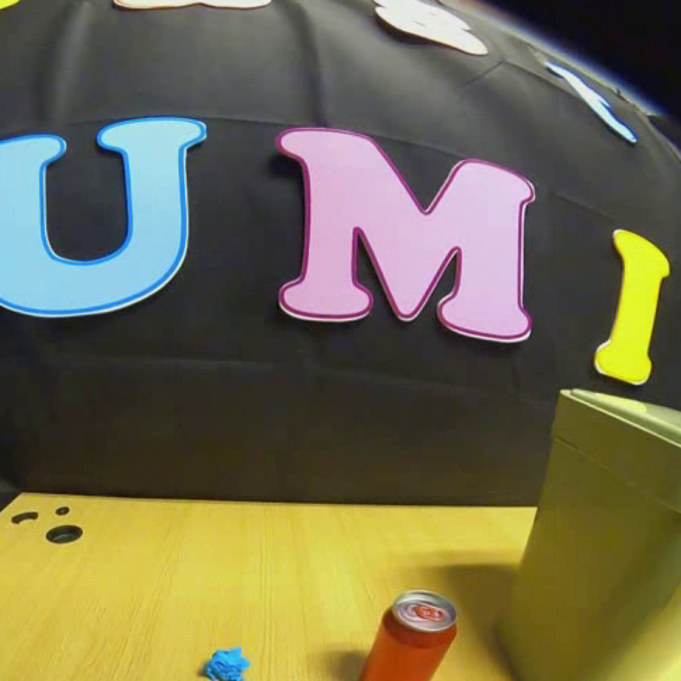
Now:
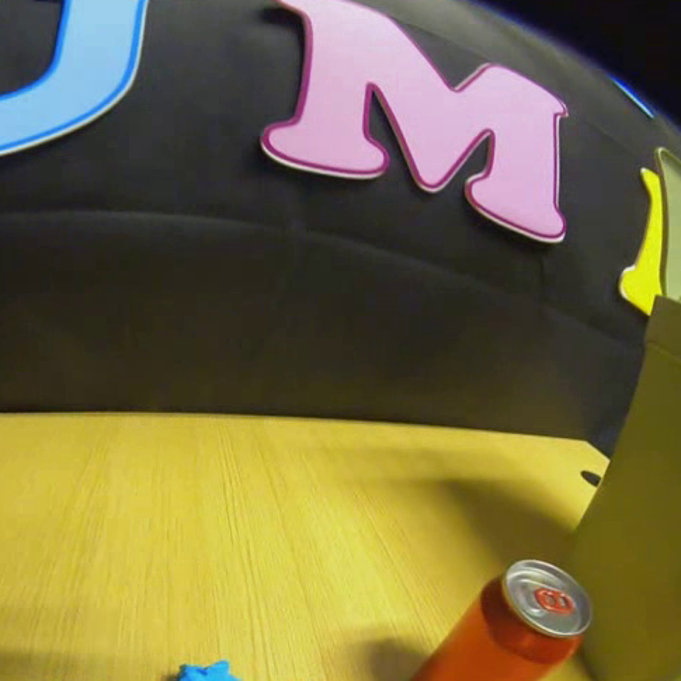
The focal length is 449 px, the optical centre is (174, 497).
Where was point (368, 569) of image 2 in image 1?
[352, 608]
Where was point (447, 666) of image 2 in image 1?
[376, 660]
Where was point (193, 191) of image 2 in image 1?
[235, 343]
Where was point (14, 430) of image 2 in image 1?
[114, 509]
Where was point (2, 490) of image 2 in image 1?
[104, 551]
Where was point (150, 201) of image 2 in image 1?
[207, 351]
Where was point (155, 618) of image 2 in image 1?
[202, 631]
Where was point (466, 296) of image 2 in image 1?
[447, 399]
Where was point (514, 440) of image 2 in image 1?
[515, 509]
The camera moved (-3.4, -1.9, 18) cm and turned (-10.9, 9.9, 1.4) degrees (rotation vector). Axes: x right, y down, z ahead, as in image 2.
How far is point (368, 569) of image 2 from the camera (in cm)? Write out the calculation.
Match in image 1: (352, 608)
Lens distortion: too large to triangulate
Estimated depth ≈ 32.2 cm
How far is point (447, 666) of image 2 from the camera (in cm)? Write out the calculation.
Match in image 1: (376, 660)
Lens distortion: too large to triangulate
Estimated depth ≈ 19.3 cm
